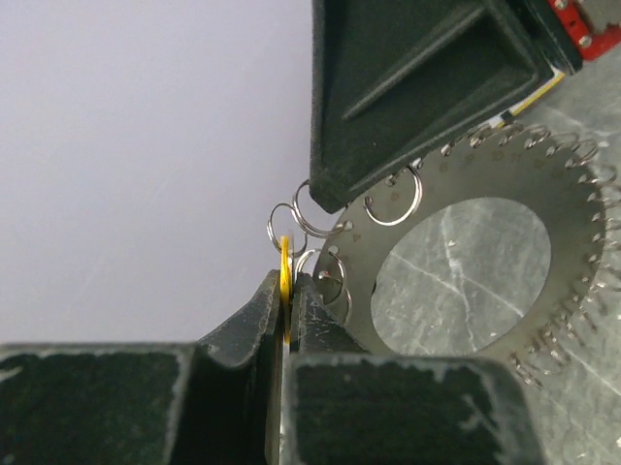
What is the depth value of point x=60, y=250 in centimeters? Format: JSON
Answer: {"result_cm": 52.0}
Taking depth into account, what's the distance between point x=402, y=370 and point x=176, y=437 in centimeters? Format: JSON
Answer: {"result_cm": 2.1}
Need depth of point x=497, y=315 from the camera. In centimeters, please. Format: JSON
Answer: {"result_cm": 39.9}
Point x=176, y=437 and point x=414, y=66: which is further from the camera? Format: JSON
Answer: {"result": "point x=414, y=66"}
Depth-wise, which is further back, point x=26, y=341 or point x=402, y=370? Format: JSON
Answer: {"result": "point x=26, y=341"}
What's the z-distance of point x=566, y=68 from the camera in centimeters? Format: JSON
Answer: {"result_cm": 8.8}
